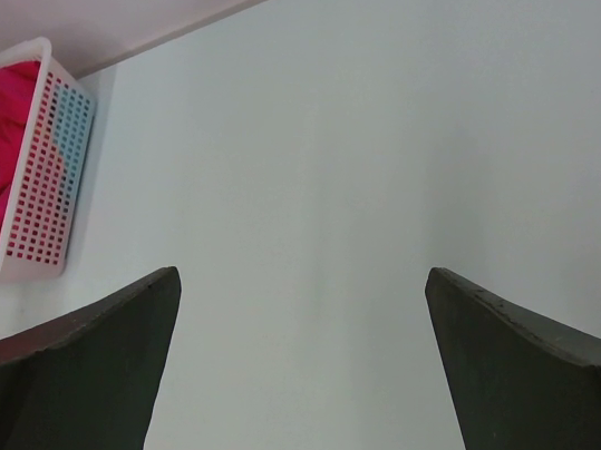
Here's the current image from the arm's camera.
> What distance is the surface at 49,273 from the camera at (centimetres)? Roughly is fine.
Approx. 58cm
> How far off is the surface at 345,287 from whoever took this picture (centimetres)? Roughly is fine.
Approx. 38cm
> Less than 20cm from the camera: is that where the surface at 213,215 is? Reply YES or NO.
NO
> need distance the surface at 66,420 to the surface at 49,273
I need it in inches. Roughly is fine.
Approx. 23in
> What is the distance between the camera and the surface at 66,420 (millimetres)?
Approx. 82mm
